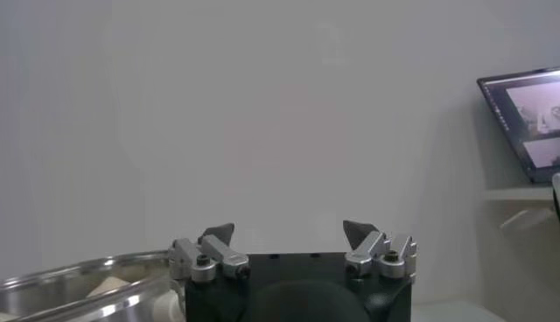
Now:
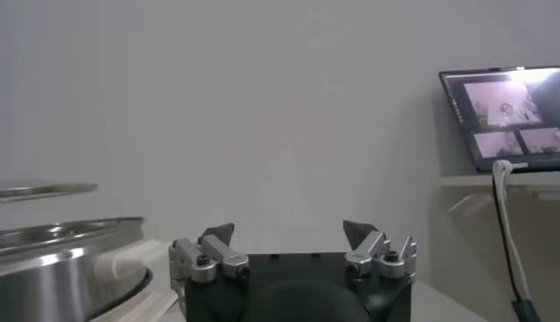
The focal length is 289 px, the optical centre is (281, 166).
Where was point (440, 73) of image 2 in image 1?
[478, 80]
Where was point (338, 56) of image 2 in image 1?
[368, 71]
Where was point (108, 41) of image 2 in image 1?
[145, 75]
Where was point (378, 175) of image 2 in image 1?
[418, 191]
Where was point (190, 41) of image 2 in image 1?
[220, 68]
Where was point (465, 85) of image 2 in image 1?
[508, 90]
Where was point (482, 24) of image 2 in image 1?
[522, 25]
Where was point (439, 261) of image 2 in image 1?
[493, 280]
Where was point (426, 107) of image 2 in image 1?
[465, 116]
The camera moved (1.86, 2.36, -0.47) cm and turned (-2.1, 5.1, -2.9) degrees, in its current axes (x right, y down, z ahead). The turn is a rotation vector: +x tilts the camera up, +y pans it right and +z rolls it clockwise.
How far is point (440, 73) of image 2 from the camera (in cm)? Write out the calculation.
Same point in image 1: (478, 80)
Lens distortion: small
With the camera's turn undone = (478, 80) rotated by (2.1, -5.1, 2.9) degrees = (448, 82)
Shift in y = 82 − 73 = 9 px, too small to triangulate
Depth by eye ≈ 67.0 cm
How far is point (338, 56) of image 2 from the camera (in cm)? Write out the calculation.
Same point in image 1: (368, 71)
Lens distortion: small
With the camera's turn undone = (368, 71) rotated by (2.1, -5.1, 2.9) degrees = (346, 65)
Shift in y = 65 − 56 = 9 px, too small to triangulate
Depth by eye ≈ 68.0 cm
